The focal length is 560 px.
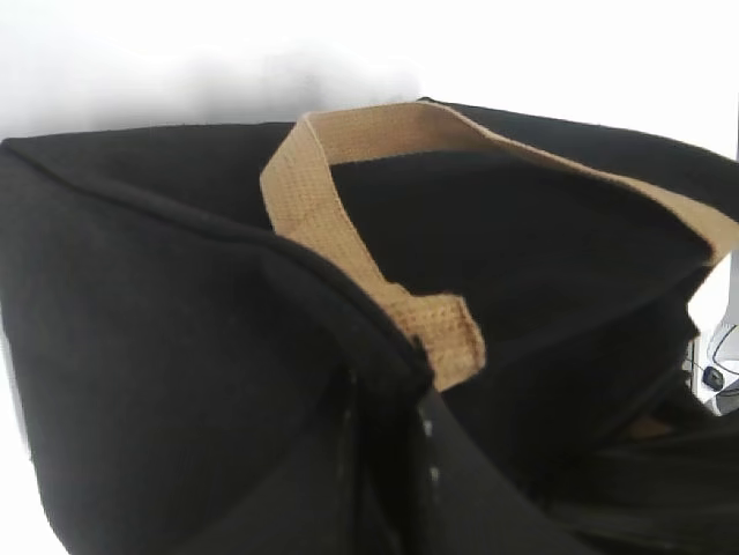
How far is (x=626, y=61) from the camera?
16.81 inches

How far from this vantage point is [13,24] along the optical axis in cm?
23.0

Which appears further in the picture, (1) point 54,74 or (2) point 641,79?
(2) point 641,79

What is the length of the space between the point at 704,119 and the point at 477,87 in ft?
0.84

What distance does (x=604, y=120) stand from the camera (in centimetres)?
42.7

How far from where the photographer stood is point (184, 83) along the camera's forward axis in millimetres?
268

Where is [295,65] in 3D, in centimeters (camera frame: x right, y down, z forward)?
(-4.0, -10.1, 29.4)

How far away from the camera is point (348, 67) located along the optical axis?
31.0cm

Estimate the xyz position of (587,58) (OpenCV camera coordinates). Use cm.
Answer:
(15.2, -14.4, 40.5)

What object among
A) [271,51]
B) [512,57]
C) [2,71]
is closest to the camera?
[2,71]

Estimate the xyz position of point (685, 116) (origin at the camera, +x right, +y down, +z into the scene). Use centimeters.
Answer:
(26.0, -12.1, 47.6)

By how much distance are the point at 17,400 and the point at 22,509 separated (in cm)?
5.3

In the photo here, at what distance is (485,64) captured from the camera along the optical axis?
1.177 feet

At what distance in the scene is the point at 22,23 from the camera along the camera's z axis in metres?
0.23

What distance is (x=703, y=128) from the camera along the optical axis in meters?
0.49

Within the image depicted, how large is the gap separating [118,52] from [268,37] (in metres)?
0.07

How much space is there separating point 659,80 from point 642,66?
1.00 inches

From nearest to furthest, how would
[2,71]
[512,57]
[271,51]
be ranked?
[2,71] → [271,51] → [512,57]

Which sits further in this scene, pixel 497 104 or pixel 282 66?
pixel 497 104

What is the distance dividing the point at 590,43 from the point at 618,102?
0.175 ft

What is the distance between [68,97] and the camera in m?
0.24

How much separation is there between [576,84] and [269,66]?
23.0 cm

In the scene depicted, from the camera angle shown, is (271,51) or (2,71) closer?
(2,71)
